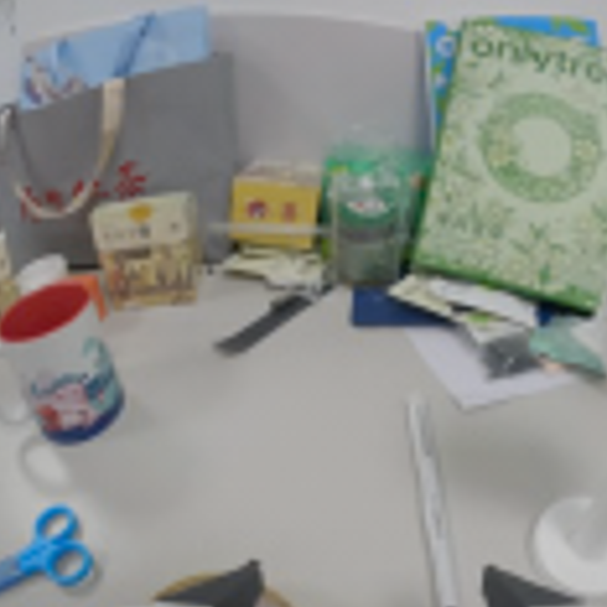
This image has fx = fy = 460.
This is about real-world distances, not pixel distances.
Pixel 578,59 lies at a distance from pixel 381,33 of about 23 cm.
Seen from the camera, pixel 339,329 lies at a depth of 41 cm.
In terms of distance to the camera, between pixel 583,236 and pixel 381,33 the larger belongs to pixel 381,33.
